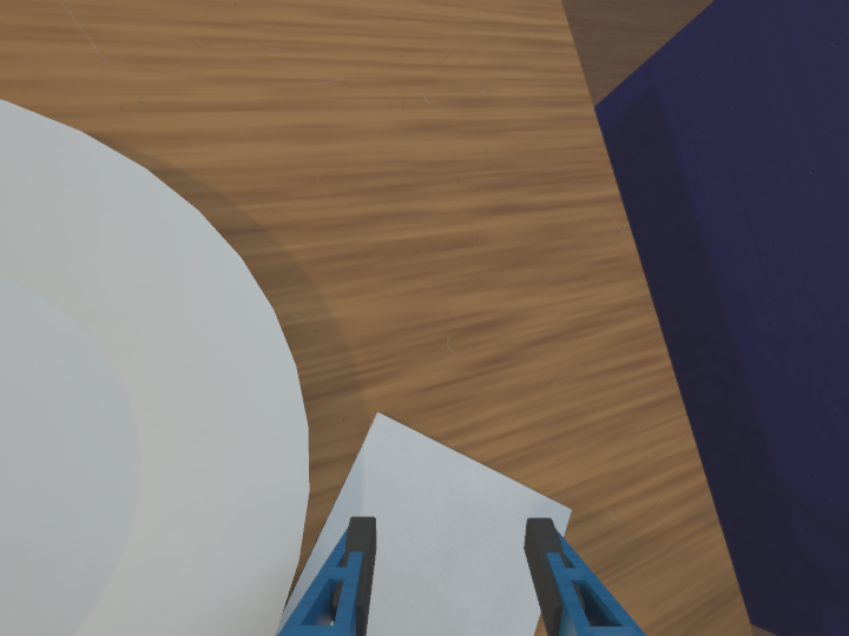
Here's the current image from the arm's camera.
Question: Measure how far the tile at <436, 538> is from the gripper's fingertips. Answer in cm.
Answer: roughly 5.9 cm

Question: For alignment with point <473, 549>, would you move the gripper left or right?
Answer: right

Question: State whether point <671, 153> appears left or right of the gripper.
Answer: right

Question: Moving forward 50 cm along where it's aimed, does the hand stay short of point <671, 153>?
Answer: no

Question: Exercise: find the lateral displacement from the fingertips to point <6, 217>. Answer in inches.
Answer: 5.8 in to the left

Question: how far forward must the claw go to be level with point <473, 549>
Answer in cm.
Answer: roughly 4.4 cm

